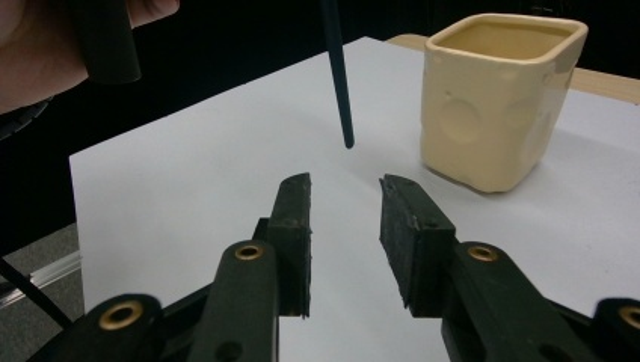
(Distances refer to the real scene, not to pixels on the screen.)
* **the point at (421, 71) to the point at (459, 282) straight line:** 0.436 m
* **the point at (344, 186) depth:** 0.291 m
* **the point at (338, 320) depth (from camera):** 0.197 m
